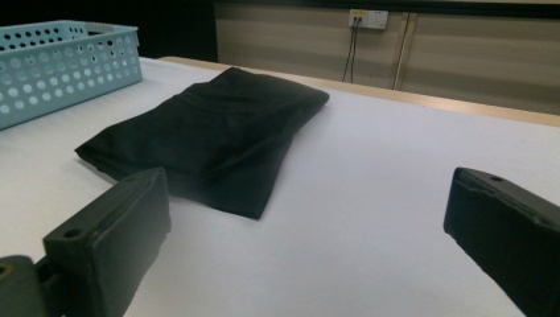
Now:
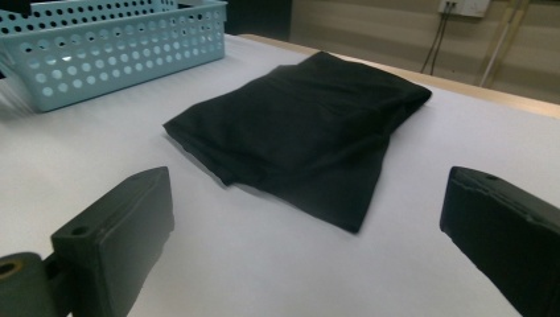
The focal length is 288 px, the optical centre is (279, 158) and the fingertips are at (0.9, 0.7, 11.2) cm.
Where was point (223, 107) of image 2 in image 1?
[137, 126]
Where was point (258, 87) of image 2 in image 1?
[172, 105]
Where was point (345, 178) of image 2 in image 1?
[248, 175]
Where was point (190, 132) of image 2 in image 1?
[103, 153]
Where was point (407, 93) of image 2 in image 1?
[304, 96]
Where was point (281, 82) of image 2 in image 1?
[195, 98]
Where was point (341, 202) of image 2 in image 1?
[245, 195]
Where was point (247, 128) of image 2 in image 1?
[159, 143]
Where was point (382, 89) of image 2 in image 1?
[283, 95]
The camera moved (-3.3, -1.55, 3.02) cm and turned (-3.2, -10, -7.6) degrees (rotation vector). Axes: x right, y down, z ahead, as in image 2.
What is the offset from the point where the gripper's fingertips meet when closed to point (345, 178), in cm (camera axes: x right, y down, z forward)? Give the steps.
Match in image 1: (248, 175)
Lens distortion: small
With the camera's turn undone = (248, 175) rotated by (3.2, 10, 7.6) degrees = (297, 158)
Disparity in x = 297 - 345 = -48 px
Pixels from centre = 297 - 279 = 18 px
Depth = (focal length * move right - pixels from centre * move ahead) / disparity = (288 * (-3.3) - 18 * 3.02) / (-48) = (-950.4 - 54.36) / (-48) = -1004.76 / (-48) = 20.9 cm
Right of the camera = (x - centre x) * depth / focal length = (345 - 279) * 20.9 / 288 = 4.8 cm
Down from the camera = (y - centre y) * depth / focal length = (178 - 158) * 20.9 / 288 = 1.5 cm
From the fingertips = (right, down, depth) - fingertips = (4.8, 1.5, 20.9) - (0.9, 0.7, 11.2) = (3.9, 0.8, 9.7) cm
Between the fingers? no
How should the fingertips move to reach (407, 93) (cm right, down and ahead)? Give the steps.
Match in image 1: (304, 96)
Lens distortion: small
With the camera's turn undone = (304, 96) rotated by (3.2, 10, 7.6) degrees = (366, 84)
Disparity in x = 366 - 407 = -41 px
Pixels from centre = 366 - 279 = 87 px
Depth = (focal length * move right - pixels from centre * move ahead) / disparity = (288 * (-3.3) - 87 * 3.02) / (-41) = (-950.4 - 262.74) / (-41) = -1213.14 / (-41) = 29.6 cm
Right of the camera = (x - centre x) * depth / focal length = (407 - 279) * 29.6 / 288 = 13.2 cm
Down from the camera = (y - centre y) * depth / focal length = (93 - 158) * 29.6 / 288 = -6.7 cm
From the fingertips = (right, down, depth) - fingertips = (13.2, -6.7, 29.6) - (0.9, 0.7, 11.2) = (12.3, -7.4, 18.4) cm
Between the fingers? no
